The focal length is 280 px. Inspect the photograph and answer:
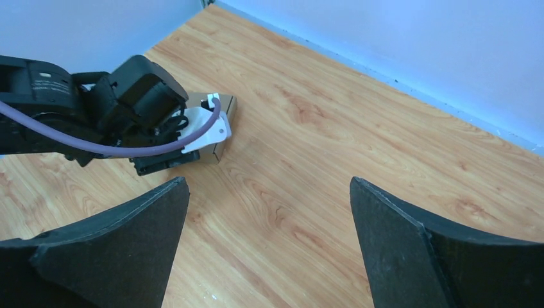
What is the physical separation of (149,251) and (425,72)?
0.560 metres

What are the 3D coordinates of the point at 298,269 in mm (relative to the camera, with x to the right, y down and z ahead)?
(43, 170, 397)

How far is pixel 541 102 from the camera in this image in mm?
418

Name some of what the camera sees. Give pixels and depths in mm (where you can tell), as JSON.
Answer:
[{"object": "table", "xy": [268, 183], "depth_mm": 469}, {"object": "box", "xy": [229, 108]}]

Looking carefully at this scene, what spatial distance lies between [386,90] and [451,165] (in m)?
0.183

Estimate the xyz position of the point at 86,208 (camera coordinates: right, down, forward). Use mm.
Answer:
(-320, 99, 479)

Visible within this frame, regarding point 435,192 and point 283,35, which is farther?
point 283,35

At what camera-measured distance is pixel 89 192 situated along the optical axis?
494 millimetres

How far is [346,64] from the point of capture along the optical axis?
0.589 metres

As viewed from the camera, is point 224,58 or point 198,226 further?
point 224,58

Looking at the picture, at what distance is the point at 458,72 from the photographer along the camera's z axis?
468mm

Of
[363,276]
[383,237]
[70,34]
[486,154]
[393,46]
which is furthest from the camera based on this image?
[70,34]

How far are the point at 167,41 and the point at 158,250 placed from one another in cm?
69.1

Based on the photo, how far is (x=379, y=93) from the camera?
53.9cm

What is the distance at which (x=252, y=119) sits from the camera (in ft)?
1.766

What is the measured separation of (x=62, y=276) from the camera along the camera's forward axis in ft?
0.201

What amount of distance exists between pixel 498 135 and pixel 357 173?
0.257 meters

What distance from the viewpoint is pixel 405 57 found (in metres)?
0.515
